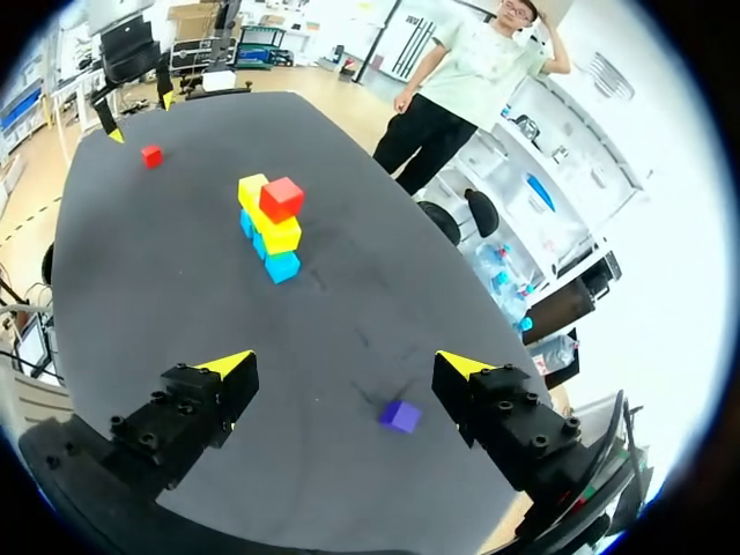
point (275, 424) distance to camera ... 20.5 cm
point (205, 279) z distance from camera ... 25.3 cm
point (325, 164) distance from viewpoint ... 45.4 cm
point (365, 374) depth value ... 27.3 cm
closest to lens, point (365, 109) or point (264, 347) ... point (264, 347)
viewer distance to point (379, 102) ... 302.0 cm
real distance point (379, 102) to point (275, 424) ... 389.7 cm
